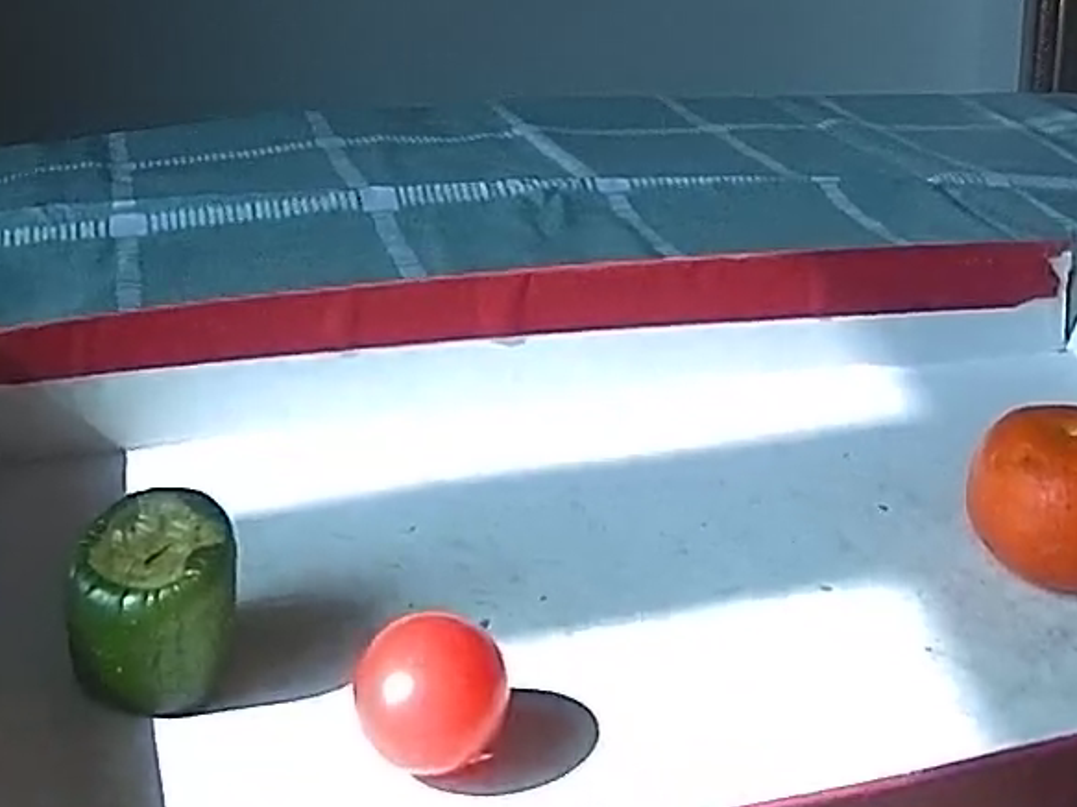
If the picture were reflected across its vertical centre line, is the red tomato at x=431, y=682 then to the left or right of the green chunk at x=154, y=582?
left

Explaining to a person looking back at the camera: is the red tomato at x=431, y=682 on their right or left relative to the green chunk at x=154, y=582?
left

